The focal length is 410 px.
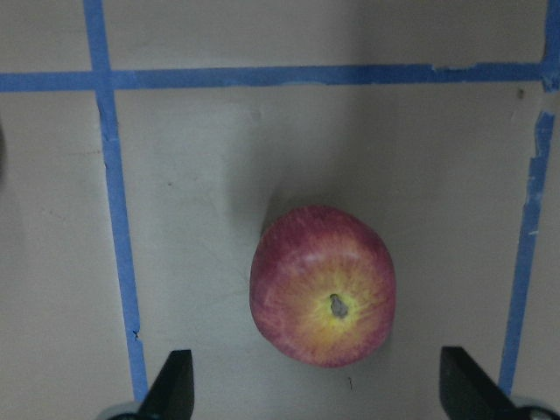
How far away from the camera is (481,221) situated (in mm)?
235

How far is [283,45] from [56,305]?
204 millimetres

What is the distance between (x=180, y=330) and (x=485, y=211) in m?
0.196

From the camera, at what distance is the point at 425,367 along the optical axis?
0.859 feet

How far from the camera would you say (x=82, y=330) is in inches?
10.01

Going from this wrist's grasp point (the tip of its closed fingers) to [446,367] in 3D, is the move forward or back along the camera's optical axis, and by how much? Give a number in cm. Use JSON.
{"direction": "back", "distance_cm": 2.1}

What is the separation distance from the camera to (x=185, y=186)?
0.230m

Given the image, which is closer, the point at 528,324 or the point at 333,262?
the point at 333,262

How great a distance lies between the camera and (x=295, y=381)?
0.264 metres

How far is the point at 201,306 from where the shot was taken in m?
0.250

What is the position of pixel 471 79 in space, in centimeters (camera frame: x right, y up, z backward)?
(10.0, 7.0, -21.4)

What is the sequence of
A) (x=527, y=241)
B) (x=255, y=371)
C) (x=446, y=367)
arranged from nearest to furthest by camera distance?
(x=446, y=367) < (x=527, y=241) < (x=255, y=371)

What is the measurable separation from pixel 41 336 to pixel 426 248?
0.802 feet

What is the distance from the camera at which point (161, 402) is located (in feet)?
0.371

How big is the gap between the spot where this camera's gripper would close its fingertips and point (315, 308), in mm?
28

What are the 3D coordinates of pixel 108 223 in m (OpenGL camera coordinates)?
(-0.101, -0.007, -0.235)

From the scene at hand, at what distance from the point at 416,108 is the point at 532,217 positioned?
0.313ft

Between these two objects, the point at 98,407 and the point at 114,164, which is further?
the point at 98,407

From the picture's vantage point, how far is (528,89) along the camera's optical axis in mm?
215

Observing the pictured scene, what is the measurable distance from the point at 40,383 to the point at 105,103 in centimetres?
18.9

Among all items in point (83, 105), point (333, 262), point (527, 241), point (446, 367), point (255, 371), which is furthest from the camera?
point (255, 371)

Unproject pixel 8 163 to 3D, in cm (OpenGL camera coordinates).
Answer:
(-15.3, 2.7, -22.6)

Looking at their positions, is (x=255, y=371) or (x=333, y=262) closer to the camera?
(x=333, y=262)

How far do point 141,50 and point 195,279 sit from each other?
131 mm

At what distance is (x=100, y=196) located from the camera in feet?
0.758

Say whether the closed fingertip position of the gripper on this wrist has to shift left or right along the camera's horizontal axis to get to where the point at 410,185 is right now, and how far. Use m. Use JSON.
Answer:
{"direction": "right", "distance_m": 0.060}

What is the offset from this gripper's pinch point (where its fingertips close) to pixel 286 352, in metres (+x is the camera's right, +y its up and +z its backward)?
(-0.010, -0.010, -0.036)
